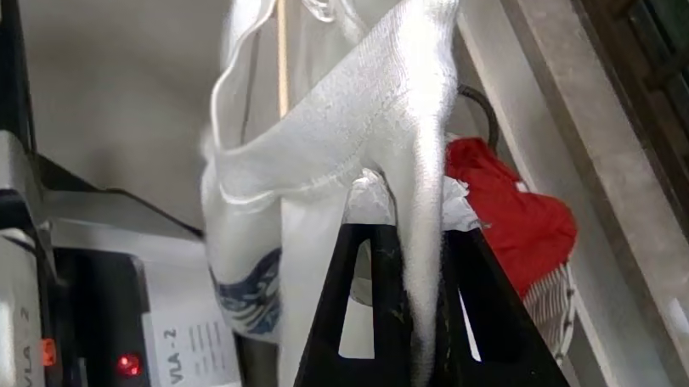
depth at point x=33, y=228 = 51.6 cm.
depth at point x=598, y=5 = 87.7 cm.
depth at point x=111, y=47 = 127.7 cm.
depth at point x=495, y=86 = 103.0 cm.
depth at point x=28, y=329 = 45.9 cm.
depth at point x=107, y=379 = 69.8 cm.
